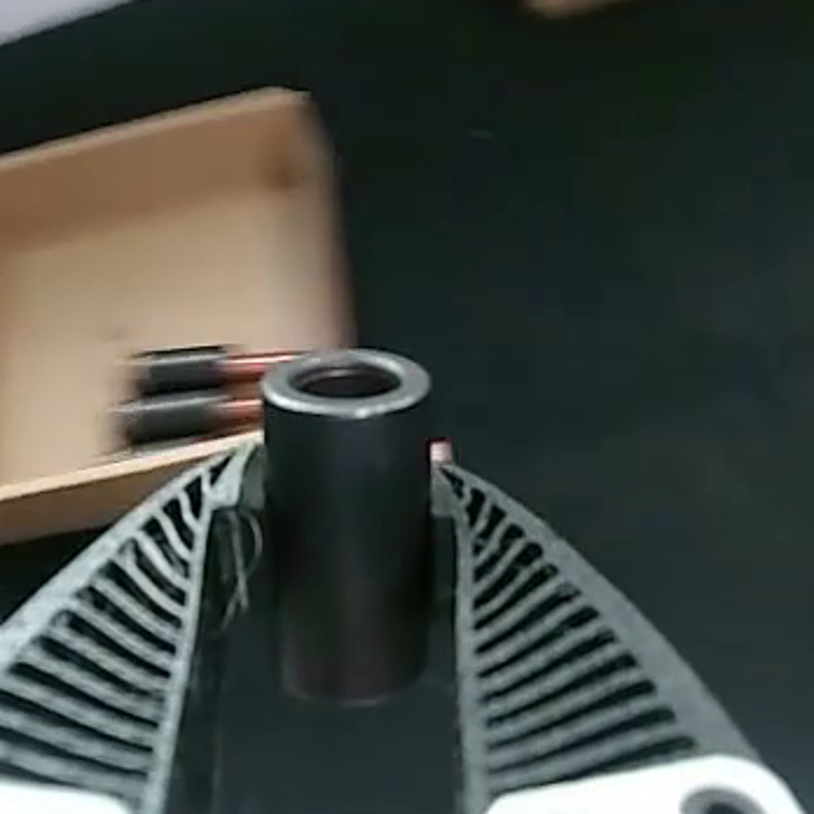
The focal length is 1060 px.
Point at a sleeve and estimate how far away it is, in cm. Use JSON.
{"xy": [347, 571], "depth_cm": 12.1}
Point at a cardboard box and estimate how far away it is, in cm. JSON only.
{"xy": [76, 291], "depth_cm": 46.6}
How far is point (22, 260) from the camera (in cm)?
48.2
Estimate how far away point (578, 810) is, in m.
0.077
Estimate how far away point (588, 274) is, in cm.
39.9
